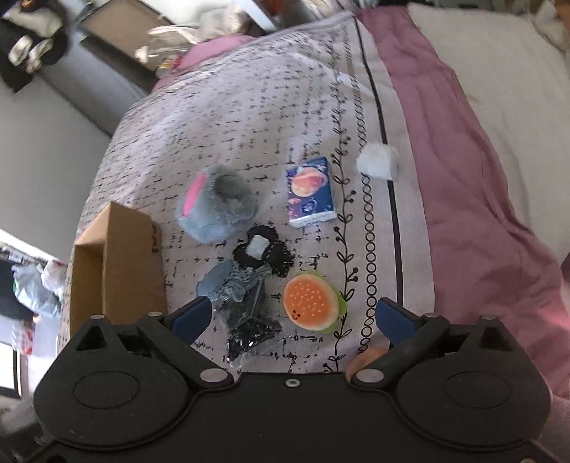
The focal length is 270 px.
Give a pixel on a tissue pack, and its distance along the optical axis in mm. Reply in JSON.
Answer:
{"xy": [311, 192], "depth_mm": 280}

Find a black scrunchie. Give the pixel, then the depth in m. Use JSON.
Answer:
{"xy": [263, 254], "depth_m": 0.280}

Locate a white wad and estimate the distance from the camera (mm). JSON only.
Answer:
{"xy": [377, 162], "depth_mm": 265}

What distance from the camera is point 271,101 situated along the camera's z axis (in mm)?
393

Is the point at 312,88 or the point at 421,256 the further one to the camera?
the point at 312,88

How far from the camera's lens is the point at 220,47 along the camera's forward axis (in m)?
0.612

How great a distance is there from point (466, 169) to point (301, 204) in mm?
181

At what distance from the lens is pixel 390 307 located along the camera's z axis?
0.366 ft

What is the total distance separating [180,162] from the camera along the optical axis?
0.422 metres

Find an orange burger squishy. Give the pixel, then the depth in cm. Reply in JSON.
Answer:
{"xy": [311, 303], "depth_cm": 23.1}

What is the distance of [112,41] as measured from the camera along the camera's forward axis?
0.577m

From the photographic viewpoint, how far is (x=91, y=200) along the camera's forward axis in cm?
55.4

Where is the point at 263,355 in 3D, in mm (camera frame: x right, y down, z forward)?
(-30, 123, 250)

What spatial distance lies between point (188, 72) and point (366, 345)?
0.741 m

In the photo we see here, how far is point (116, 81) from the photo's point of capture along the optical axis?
105.1cm

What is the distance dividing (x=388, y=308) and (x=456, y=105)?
0.275 meters

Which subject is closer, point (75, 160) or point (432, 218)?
point (432, 218)

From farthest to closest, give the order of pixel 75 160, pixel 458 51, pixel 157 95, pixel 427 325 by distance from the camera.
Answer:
pixel 75 160, pixel 157 95, pixel 458 51, pixel 427 325

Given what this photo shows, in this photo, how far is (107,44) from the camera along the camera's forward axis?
22.25 inches

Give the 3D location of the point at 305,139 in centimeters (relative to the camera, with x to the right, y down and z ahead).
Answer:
(1.7, -12.6, 33.6)

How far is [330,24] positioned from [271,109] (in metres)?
0.298
